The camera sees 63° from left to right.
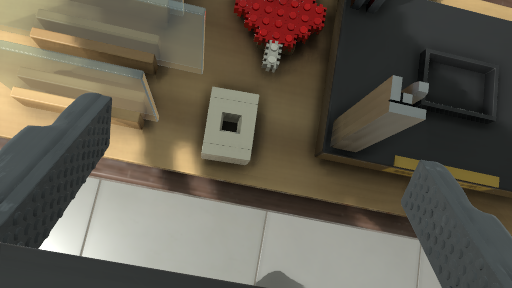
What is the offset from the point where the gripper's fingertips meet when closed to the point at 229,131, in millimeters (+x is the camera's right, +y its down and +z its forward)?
(-19, -10, 90)

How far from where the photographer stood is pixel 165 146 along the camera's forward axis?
0.833ft

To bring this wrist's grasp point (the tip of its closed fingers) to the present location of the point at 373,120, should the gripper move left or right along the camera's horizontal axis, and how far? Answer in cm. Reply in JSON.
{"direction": "right", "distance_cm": 4.9}

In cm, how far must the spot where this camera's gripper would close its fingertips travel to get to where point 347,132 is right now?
8.1

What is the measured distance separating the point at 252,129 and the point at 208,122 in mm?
26

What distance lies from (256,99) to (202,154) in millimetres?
45

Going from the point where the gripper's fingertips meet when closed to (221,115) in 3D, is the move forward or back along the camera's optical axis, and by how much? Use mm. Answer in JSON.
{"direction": "forward", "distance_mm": 89}

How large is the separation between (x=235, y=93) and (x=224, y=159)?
3.9 cm

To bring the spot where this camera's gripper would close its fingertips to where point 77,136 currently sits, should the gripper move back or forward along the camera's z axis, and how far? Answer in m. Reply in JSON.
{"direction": "back", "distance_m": 0.036}

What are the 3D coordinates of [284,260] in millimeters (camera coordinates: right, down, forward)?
(69, 280, 1006)

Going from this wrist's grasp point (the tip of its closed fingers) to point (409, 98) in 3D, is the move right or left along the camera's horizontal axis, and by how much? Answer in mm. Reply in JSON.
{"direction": "right", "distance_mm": 60}

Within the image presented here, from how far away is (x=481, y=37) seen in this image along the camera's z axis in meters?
0.276

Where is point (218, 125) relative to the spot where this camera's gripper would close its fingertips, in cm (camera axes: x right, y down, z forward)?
(-2.5, -1.4, 8.8)

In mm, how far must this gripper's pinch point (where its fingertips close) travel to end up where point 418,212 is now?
58

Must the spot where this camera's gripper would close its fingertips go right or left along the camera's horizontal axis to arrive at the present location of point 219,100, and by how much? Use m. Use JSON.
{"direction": "left", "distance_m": 0.024}

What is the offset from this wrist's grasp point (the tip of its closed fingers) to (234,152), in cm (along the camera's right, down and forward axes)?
(-1.6, 0.2, 8.6)

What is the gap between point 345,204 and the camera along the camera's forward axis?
265 mm

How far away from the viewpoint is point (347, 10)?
266 millimetres

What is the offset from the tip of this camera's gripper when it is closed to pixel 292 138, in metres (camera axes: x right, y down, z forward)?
(0.020, -0.007, 0.113)

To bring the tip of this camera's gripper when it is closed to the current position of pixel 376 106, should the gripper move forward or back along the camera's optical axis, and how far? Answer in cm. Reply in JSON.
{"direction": "forward", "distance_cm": 3.3}
